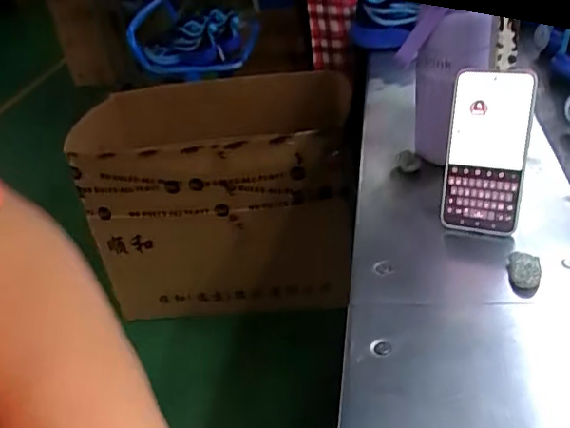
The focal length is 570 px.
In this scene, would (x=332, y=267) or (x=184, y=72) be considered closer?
(x=332, y=267)

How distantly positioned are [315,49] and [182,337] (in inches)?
35.42

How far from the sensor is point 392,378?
0.457m

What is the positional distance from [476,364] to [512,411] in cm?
4.7

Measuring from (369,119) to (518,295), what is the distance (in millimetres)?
404

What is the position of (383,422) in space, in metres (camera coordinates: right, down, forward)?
(0.073, 0.154, 0.421)

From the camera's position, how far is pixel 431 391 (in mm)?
438

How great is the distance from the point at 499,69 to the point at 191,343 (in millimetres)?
1328

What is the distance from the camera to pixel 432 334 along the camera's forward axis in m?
0.486

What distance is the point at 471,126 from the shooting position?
574 mm

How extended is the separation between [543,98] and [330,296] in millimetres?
819

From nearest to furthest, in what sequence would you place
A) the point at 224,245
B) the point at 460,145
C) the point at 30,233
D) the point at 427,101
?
the point at 30,233 → the point at 460,145 → the point at 427,101 → the point at 224,245

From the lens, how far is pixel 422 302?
1.698 ft

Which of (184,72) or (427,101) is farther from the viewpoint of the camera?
(184,72)

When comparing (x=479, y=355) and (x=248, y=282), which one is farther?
(x=248, y=282)

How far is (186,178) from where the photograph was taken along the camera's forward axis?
1304mm

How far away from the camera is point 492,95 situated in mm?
561

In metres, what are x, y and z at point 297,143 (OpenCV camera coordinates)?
(0.027, -0.151, 1.222)

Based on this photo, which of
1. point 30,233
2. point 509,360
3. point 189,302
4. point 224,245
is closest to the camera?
point 30,233

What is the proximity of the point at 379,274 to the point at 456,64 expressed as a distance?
0.251 metres

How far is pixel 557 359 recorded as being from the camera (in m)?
0.444

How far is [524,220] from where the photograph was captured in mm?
575

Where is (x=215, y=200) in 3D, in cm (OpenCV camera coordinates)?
(-16.5, -3.2, 134.5)
